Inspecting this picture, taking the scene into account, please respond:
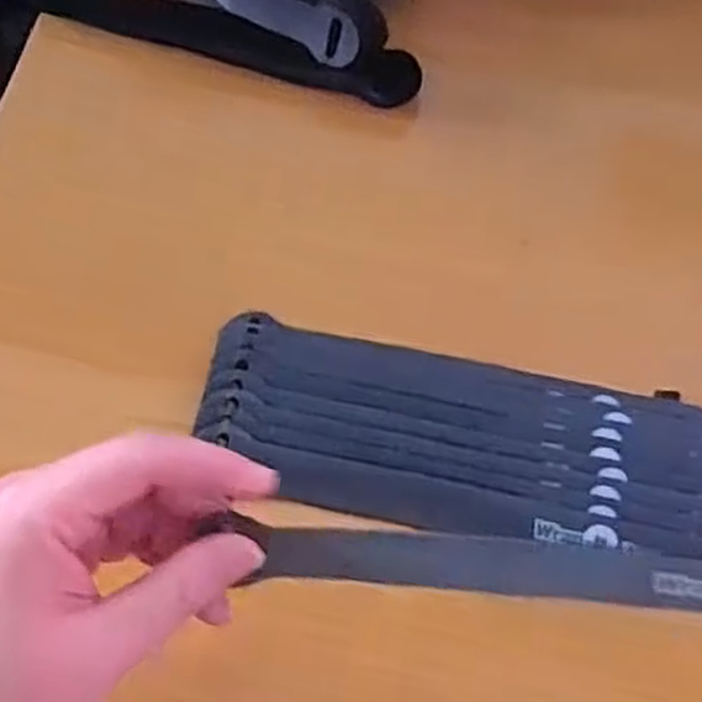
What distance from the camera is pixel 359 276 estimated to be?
49.7cm

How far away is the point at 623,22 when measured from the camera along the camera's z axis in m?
0.469

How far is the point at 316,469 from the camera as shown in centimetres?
34.7

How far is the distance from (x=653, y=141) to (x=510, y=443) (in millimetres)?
204

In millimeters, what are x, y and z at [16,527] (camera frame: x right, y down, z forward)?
(-93, 49, 246)

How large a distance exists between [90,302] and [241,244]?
0.088m

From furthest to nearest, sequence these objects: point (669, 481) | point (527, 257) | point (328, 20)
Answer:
point (527, 257) > point (328, 20) > point (669, 481)

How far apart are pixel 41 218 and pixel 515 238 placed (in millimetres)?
250

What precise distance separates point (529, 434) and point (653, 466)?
1.84 inches

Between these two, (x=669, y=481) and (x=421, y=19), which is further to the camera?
(x=421, y=19)

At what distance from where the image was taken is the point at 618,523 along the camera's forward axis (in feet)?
1.107

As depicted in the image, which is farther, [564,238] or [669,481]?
[564,238]

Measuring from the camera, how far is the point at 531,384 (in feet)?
1.187

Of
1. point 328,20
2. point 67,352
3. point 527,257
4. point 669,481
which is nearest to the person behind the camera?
point 669,481

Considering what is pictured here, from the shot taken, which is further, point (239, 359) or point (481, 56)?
point (481, 56)

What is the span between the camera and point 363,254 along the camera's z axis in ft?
1.626

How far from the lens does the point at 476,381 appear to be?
14.28 inches

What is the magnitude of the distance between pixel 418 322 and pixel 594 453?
169 millimetres

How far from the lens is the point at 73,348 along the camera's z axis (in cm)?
44.1

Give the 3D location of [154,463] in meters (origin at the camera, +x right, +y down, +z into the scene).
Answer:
(-0.058, 0.033, 0.261)

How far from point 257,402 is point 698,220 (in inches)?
9.73

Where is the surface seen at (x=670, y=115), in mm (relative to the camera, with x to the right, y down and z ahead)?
(166, -123, 456)

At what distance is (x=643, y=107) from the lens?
1.516 feet
